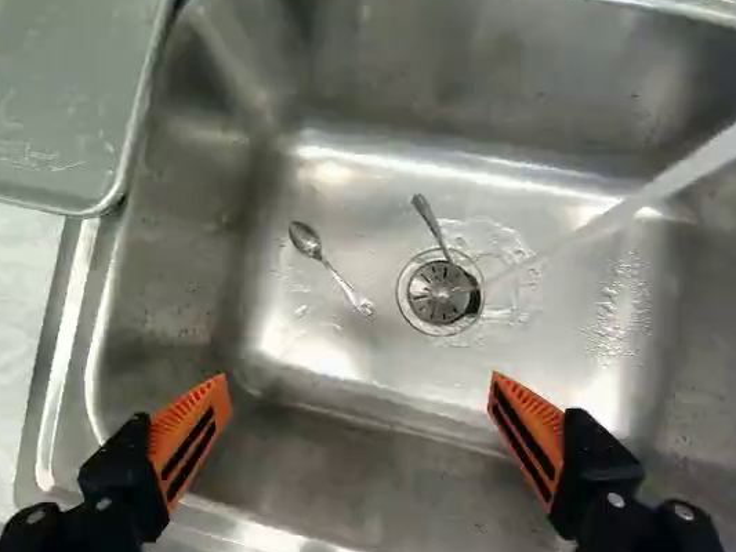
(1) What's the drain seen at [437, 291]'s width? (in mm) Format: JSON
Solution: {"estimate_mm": 105}
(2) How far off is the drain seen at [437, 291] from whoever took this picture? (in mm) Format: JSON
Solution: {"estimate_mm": 432}
